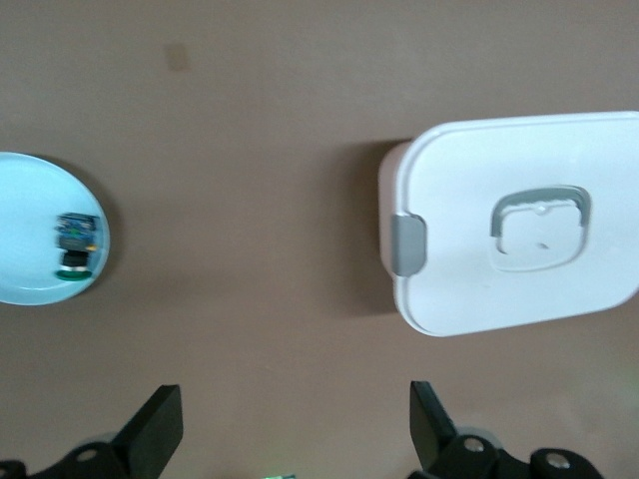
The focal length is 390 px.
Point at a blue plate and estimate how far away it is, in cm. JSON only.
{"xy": [38, 192], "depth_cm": 45.9}
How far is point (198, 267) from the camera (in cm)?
52.3
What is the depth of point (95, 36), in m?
0.43
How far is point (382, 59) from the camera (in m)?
0.49
